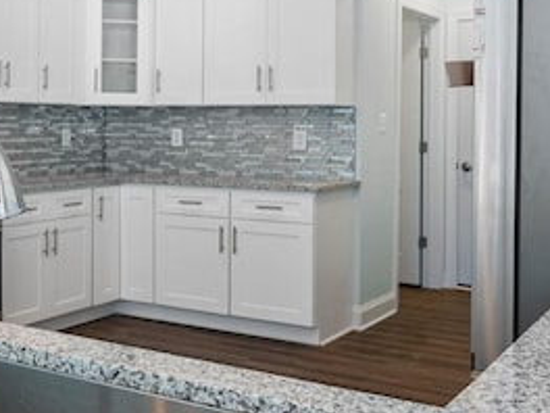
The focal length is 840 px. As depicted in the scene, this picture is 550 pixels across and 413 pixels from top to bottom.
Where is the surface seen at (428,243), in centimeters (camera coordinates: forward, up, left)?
(680, -27, -115)

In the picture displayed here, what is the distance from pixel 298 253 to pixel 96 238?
124 cm

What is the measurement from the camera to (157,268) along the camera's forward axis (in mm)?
5170

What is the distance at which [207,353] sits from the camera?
15.0ft

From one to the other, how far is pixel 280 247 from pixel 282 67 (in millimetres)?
1073

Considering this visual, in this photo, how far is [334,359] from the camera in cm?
461

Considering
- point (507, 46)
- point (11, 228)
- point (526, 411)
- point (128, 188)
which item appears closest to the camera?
point (526, 411)

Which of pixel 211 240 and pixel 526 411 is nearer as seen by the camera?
pixel 526 411

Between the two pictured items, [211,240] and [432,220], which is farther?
[432,220]

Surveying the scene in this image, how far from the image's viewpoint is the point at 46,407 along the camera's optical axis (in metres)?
1.27

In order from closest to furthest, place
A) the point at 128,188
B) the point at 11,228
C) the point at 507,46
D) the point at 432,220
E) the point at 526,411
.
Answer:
the point at 526,411 < the point at 507,46 < the point at 11,228 < the point at 128,188 < the point at 432,220

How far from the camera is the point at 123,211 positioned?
5223 millimetres

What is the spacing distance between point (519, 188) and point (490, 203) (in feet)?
0.29

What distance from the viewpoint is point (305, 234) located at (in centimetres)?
475

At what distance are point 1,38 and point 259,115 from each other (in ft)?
5.64

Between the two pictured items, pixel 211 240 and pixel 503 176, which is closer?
pixel 503 176

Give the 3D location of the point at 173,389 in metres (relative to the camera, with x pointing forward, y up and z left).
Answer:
(1.18, -0.25, 0.14)

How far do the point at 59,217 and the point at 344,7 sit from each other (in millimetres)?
2084

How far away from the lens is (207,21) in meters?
5.17

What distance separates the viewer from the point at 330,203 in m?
4.95

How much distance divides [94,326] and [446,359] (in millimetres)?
2022

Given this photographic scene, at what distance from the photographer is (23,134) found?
17.1ft

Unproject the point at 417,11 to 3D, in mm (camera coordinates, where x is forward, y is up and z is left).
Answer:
(6205, 1409, -1010)
